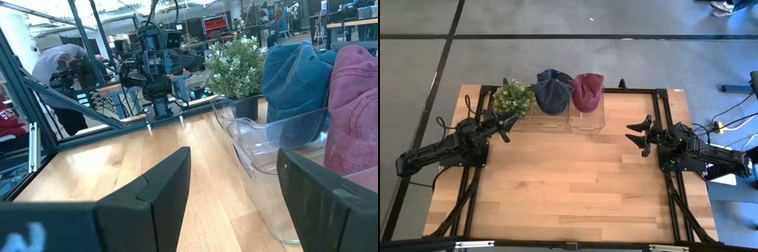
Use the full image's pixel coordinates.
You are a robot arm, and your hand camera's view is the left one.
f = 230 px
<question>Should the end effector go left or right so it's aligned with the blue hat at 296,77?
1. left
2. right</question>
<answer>2.</answer>
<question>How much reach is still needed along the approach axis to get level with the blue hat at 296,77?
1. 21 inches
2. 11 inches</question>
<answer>2.</answer>
